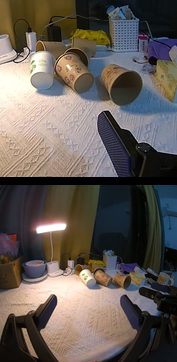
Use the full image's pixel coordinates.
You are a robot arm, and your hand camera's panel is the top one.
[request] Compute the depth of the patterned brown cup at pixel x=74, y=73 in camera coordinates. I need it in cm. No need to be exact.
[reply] Depth: 36 centimeters.
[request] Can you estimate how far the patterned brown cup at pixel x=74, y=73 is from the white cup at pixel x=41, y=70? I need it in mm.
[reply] Best guess: 78 millimeters.
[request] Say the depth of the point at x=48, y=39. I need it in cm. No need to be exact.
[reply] I'd say 58 centimeters.
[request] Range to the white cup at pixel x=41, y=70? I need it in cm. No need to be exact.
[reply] Depth: 37 centimeters.
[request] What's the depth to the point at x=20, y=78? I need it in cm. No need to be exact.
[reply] Roughly 43 centimeters from the viewpoint.
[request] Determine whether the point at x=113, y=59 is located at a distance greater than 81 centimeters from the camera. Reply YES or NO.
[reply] NO
